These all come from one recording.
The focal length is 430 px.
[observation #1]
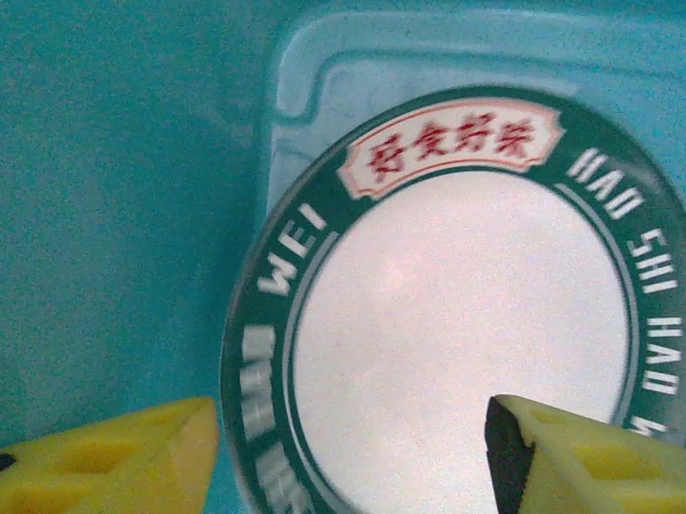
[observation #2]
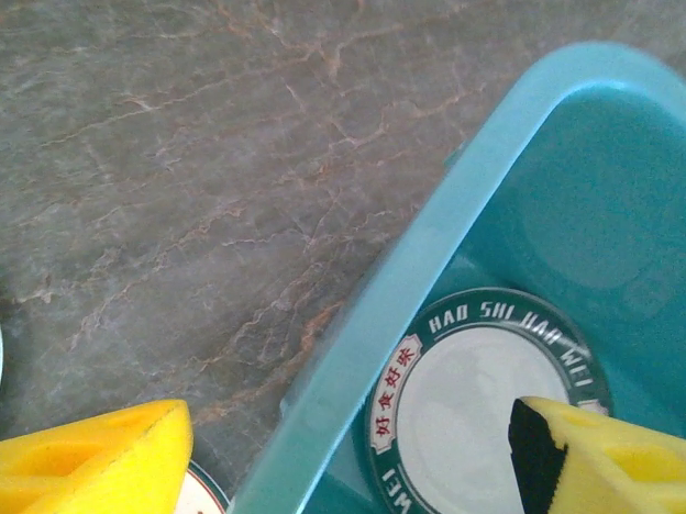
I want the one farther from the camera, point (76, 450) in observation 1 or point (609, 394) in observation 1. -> point (609, 394) in observation 1
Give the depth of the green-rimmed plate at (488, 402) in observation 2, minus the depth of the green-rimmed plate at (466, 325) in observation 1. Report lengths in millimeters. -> 129 mm
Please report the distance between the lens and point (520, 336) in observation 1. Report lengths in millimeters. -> about 164 mm
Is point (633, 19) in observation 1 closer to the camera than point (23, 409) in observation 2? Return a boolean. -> true
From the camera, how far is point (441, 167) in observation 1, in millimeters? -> about 154 mm
